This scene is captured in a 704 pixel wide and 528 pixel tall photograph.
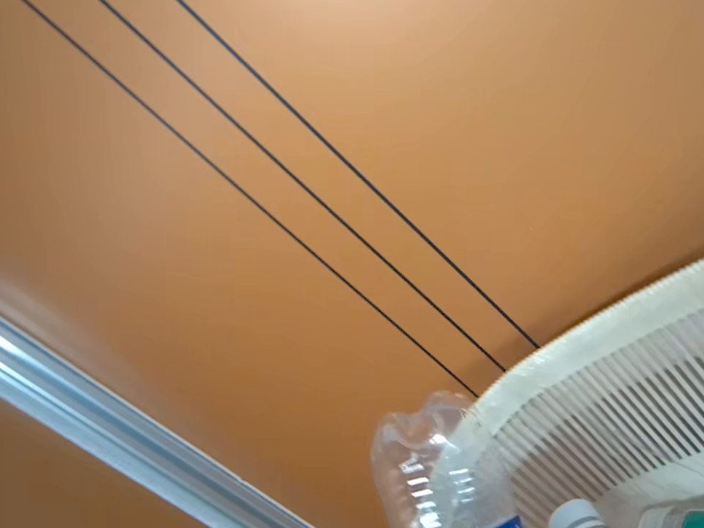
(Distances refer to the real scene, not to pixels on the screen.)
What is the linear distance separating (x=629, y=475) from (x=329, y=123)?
0.902 ft

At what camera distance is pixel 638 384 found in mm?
242

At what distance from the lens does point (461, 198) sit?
304mm

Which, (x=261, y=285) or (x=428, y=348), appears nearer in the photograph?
(x=428, y=348)

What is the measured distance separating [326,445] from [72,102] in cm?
34.0

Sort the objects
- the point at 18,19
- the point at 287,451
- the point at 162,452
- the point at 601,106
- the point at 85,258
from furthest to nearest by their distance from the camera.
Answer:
the point at 162,452, the point at 287,451, the point at 85,258, the point at 18,19, the point at 601,106

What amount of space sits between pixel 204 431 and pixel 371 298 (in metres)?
0.287

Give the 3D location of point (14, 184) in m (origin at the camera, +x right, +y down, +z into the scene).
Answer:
(-0.258, -0.056, 0.435)

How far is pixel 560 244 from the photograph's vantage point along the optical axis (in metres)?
0.297

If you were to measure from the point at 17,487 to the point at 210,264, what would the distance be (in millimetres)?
307

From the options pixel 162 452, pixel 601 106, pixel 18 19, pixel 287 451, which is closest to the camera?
pixel 601 106

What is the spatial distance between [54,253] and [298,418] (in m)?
0.248

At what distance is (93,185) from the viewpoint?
40.5 centimetres

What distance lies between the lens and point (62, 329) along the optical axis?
0.524 meters

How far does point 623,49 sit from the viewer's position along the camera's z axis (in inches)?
9.16

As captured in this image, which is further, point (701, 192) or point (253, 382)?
point (253, 382)

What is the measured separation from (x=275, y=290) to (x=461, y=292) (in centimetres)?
14.9

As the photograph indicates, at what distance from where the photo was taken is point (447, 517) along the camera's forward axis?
0.222 metres

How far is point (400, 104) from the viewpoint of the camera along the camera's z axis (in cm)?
28.9

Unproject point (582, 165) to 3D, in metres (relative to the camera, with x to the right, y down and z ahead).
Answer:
(0.133, -0.053, 0.267)

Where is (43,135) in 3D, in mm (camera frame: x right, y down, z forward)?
(-215, -84, 397)

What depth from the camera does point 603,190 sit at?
0.884 ft

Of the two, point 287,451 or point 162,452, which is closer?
point 287,451
